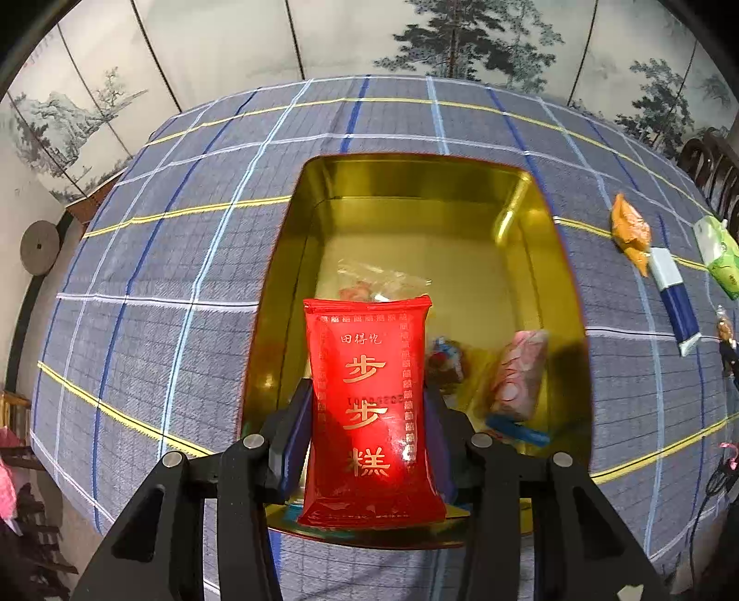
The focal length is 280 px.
Q: In this picture, how far from the camera is the point at 398,158? Report lengths in meters. Roughly is fine.
A: 0.19
Q: In this picture, how far from the camera is the point at 455,386? Report lengths in meters. Roughly is fine.
A: 0.15
Q: In this picture, how far from the camera is the point at 350,179? Report lengths in meters. Roughly is fine.
A: 0.21
